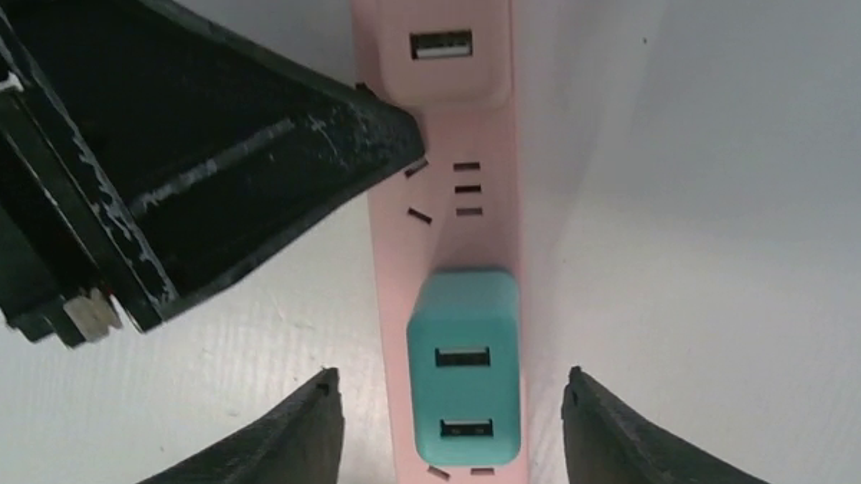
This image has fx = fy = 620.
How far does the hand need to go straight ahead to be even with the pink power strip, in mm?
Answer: 42
